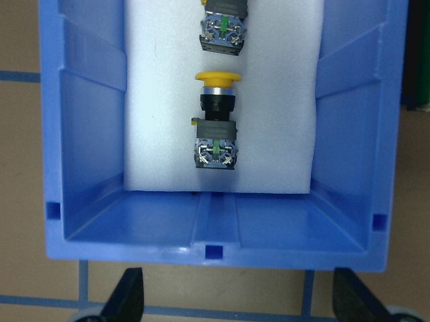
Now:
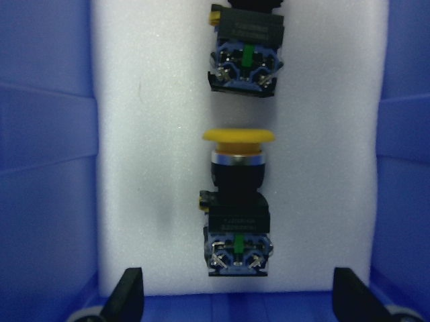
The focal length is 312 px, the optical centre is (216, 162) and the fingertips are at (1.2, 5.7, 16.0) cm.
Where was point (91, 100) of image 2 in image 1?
[123, 54]
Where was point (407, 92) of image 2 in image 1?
[335, 48]
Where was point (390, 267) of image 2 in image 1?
[324, 178]
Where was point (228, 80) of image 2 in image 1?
[211, 40]
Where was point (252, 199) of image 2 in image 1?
[226, 118]
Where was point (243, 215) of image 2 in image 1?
[218, 127]
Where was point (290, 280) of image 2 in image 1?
[254, 184]
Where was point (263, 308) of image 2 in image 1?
[234, 202]
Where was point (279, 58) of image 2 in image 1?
[244, 25]
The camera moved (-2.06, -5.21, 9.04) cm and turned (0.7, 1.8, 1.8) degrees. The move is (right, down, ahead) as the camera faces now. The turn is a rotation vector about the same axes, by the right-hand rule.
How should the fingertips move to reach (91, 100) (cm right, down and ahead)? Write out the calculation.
Match in image 1: (123, 54)
Lens distortion: small
With the camera's turn undone = (123, 54) rotated by (-0.7, -1.8, -1.8) degrees = (109, 60)
Disparity in y = 60 - 100 = -40 px
Pixels from centre = 60 - 162 = -102 px
Depth = (focal length * move down - pixels from centre * move ahead) / disparity = (312 * (-5.21) - (-102) * 9.04) / (-40) = (-1625.52 - (-922.08)) / (-40) = -703.44 / (-40) = 17.6 cm
Right of the camera = (x - centre x) * depth / focal length = (91 - 216) * 17.6 / 312 = -7.1 cm
Down from the camera = (y - centre y) * depth / focal length = (100 - 162) * 17.6 / 312 = -3.5 cm
Offset = (right, down, depth) - fingertips = (-7.1, -3.5, 17.6) - (1.2, 5.7, 16.0) = (-8.3, -9.2, 1.6) cm
Between the fingers? no
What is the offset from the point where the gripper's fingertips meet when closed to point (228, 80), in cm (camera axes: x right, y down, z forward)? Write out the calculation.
Match in image 1: (211, 40)
Lens distortion: small
With the camera's turn undone = (211, 40) rotated by (-0.7, -1.8, -1.8) degrees = (197, 45)
Disparity in y = 45 - 80 = -35 px
Pixels from centre = 45 - 162 = -117 px
Depth = (focal length * move down - pixels from centre * move ahead) / disparity = (312 * (-5.21) - (-117) * 9.04) / (-35) = (-1625.52 - (-1057.68)) / (-35) = -567.84 / (-35) = 16.2 cm
Right of the camera = (x - centre x) * depth / focal length = (228 - 216) * 16.2 / 312 = 0.6 cm
Down from the camera = (y - centre y) * depth / focal length = (80 - 162) * 16.2 / 312 = -4.3 cm
Offset = (right, down, depth) - fingertips = (0.6, -4.3, 16.2) - (1.2, 5.7, 16.0) = (-0.6, -10.0, 0.2) cm
Between the fingers? no
